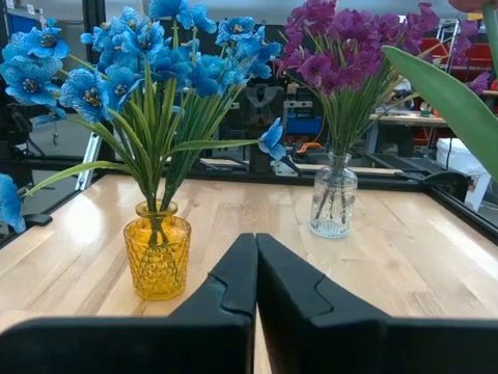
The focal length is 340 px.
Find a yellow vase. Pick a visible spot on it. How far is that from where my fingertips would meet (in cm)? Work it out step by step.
Where the fingertips would meet: pixel (257, 245), depth ≈ 10.9 cm
Yellow vase: pixel (157, 234), depth ≈ 34.6 cm
Forward = object depth − fingertip depth = 34.6 − 10.9 = 23.7 cm
Right of the fingertips ≈ -8.0 cm
Down from the fingertips ≈ 2.9 cm
Straight-line distance = √(forward² + right² + down²) = √(23.7² + (-8.0)² + 2.9²) = 25.2 cm
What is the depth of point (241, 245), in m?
0.095
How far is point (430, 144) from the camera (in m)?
3.548
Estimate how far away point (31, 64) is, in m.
0.221
